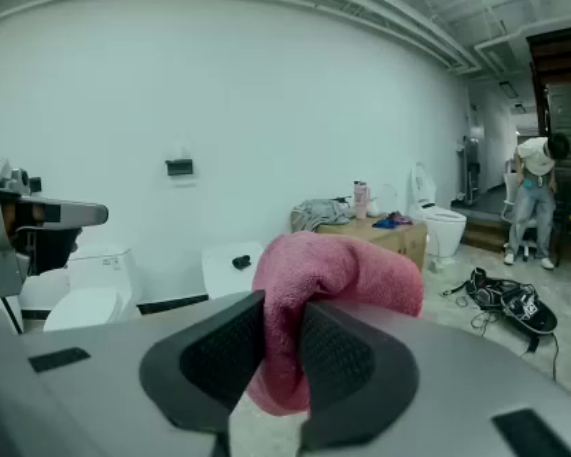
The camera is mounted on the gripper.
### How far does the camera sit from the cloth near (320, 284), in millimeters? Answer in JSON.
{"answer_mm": 101}

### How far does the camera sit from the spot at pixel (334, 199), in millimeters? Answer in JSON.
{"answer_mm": 1756}

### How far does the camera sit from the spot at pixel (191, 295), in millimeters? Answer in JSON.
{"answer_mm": 1499}

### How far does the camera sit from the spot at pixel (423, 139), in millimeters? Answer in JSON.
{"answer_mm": 2144}

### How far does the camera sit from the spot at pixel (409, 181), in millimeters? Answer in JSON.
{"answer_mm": 2162}

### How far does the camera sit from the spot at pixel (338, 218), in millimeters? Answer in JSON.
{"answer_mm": 1263}

